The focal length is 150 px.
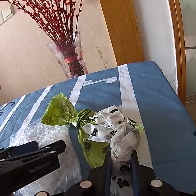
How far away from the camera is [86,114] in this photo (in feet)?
0.801

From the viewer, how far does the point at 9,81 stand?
950 millimetres

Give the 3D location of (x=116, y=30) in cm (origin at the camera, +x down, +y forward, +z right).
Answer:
(-36.4, 71.9, 8.3)

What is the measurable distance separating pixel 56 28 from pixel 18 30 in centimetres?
50.9

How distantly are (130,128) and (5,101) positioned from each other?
1231 mm

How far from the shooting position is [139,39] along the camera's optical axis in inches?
28.74

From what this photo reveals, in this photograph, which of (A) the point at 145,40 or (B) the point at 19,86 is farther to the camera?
(B) the point at 19,86

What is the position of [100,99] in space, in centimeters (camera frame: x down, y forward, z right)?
(0.3, 31.5, 0.6)

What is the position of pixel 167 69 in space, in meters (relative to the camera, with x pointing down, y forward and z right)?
(-0.190, 0.819, 0.419)

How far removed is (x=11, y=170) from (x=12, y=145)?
23.1cm

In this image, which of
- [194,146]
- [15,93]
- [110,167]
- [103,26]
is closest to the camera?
[110,167]

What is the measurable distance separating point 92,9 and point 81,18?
75mm

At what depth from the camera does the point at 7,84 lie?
0.967 m

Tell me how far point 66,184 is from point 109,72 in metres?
0.337

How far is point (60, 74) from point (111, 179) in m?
0.877

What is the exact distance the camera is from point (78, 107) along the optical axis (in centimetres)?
31.4

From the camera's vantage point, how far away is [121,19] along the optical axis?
681 millimetres

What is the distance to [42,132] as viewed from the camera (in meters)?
0.271

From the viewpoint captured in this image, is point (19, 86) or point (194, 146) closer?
point (194, 146)

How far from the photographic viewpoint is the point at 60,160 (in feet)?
0.610

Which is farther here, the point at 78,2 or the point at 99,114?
the point at 78,2

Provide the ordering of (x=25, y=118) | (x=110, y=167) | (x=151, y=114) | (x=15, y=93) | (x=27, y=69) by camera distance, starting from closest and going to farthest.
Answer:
(x=110, y=167)
(x=151, y=114)
(x=25, y=118)
(x=27, y=69)
(x=15, y=93)

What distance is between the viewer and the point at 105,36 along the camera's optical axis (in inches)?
29.85
